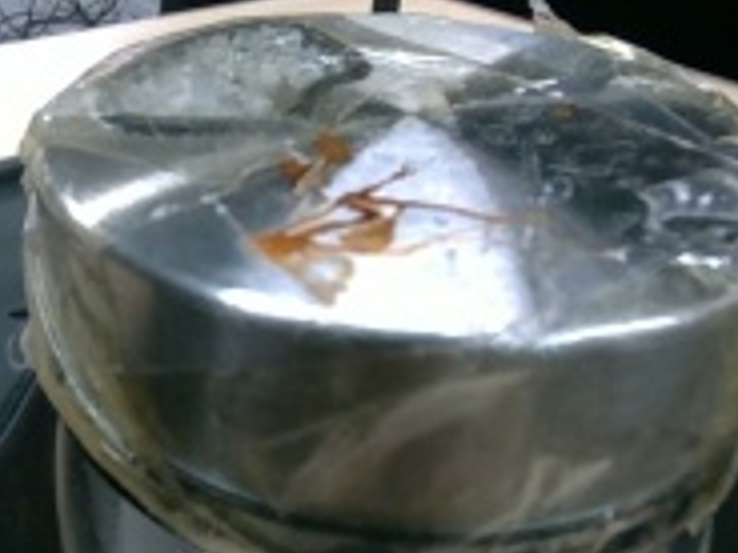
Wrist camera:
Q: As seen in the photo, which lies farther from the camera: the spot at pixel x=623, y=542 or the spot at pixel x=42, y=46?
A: the spot at pixel x=42, y=46
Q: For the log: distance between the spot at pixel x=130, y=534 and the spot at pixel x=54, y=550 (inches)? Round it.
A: 1 inch
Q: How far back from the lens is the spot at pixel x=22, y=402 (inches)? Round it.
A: 3 inches
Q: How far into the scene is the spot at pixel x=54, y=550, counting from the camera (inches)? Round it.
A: 3 inches
